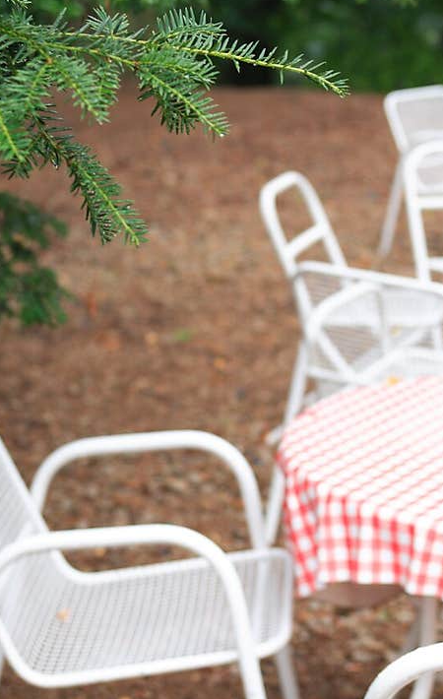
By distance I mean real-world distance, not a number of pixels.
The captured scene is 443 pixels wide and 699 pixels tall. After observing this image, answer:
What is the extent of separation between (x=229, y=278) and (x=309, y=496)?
15.6 feet

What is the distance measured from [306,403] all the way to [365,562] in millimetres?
2420

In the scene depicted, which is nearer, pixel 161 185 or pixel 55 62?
pixel 55 62

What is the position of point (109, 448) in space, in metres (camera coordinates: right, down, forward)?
(-0.28, 0.25, 3.28)

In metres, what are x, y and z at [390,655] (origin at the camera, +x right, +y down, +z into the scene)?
(0.51, 0.92, 3.90)

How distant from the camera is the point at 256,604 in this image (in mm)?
3099

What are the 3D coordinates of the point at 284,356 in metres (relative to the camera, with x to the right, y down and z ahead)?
(0.30, 0.04, 6.33)

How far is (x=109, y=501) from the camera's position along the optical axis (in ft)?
16.3

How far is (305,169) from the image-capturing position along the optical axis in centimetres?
968

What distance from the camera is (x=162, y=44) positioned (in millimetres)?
1637

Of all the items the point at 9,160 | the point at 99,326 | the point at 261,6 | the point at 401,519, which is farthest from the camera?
the point at 261,6

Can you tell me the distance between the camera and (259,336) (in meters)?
6.60

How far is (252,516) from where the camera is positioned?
3304 millimetres

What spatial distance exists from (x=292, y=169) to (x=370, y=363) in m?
5.25

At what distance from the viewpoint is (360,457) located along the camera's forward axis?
113 inches

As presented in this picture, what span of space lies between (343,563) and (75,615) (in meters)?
0.86

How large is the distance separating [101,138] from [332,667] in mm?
6666

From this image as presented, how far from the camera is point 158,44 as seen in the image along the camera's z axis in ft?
5.37

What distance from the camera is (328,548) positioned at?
8.74 ft

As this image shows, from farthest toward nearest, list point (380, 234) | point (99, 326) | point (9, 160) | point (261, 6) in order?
point (261, 6)
point (380, 234)
point (99, 326)
point (9, 160)

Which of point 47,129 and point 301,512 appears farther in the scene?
point 301,512

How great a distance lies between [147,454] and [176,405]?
0.44 metres
